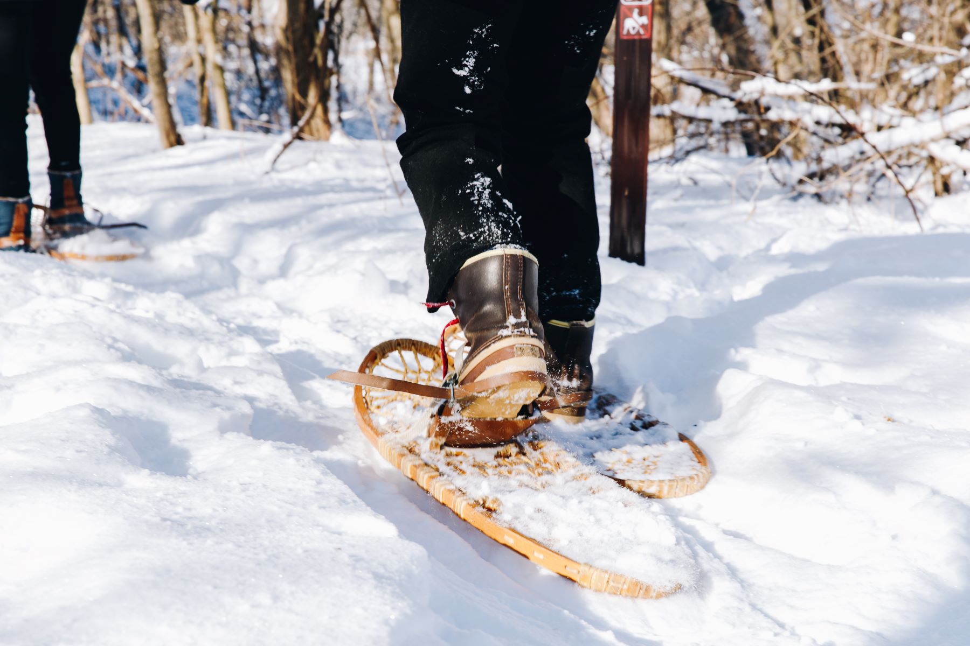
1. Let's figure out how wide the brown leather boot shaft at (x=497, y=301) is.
about 0.12 metres
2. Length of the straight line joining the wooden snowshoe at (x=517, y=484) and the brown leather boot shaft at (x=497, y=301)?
about 0.29 metres
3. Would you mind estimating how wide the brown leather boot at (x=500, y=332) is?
about 0.10 metres
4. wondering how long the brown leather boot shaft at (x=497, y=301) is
about 0.18 metres
